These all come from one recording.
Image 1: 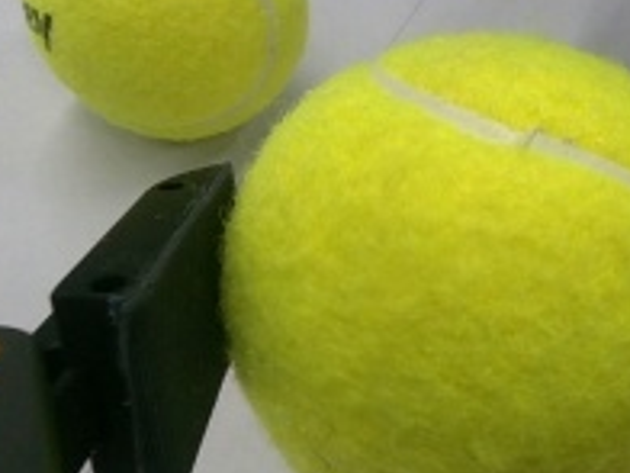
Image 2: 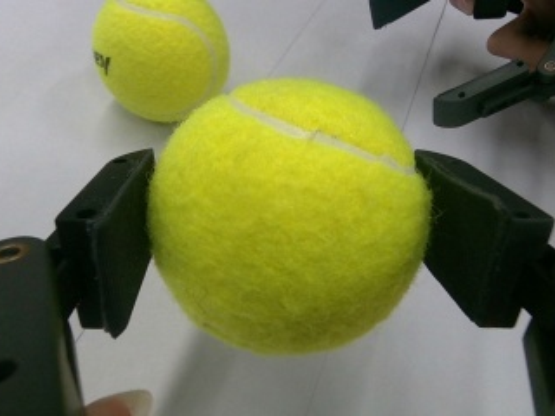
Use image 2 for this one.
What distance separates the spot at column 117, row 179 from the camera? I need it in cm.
It's about 8.8 centimetres away.
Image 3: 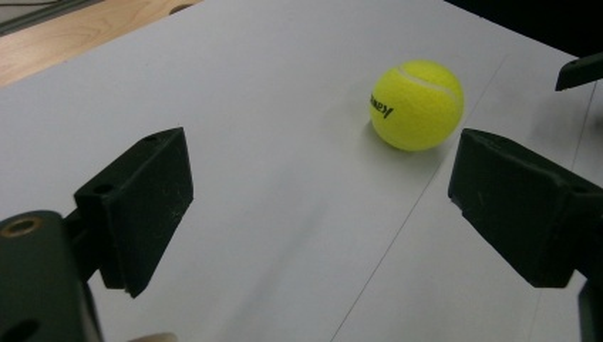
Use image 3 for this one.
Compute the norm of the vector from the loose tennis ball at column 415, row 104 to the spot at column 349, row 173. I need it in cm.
~6.6 centimetres
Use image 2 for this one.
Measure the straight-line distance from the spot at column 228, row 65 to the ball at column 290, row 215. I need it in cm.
I'd say 13.9 centimetres.
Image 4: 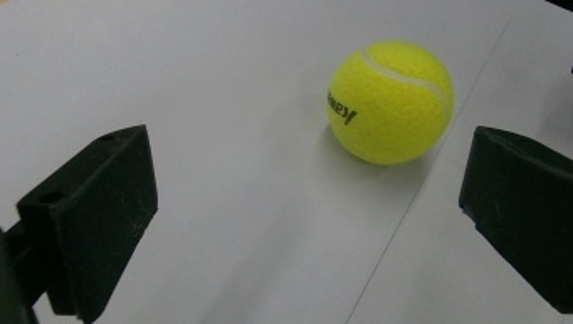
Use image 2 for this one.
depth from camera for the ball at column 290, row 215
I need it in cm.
Roughly 7.5 centimetres.
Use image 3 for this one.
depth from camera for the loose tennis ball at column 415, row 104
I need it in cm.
Somewhere near 20.4 centimetres.
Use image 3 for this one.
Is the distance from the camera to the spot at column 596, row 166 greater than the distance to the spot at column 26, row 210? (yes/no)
yes
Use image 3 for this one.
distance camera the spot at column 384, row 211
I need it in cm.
Roughly 21.5 centimetres from the viewpoint.
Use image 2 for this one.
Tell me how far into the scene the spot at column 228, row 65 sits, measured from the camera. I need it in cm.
19.0 centimetres or so.
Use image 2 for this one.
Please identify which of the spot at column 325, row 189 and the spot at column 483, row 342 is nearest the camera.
The closer one is the spot at column 325, row 189.
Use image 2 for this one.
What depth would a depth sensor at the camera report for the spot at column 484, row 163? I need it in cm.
It's about 24.5 centimetres away.
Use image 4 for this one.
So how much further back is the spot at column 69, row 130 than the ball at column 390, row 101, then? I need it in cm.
The spot at column 69, row 130 is farther by 3.2 centimetres.
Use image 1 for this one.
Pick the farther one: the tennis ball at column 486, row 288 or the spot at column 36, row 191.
The spot at column 36, row 191, by depth.
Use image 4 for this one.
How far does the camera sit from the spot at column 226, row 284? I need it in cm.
It's about 16.8 centimetres away.
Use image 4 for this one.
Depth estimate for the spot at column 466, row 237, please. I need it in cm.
That's 20.0 centimetres.
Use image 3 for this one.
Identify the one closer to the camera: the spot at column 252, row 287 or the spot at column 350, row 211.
Closer: the spot at column 252, row 287
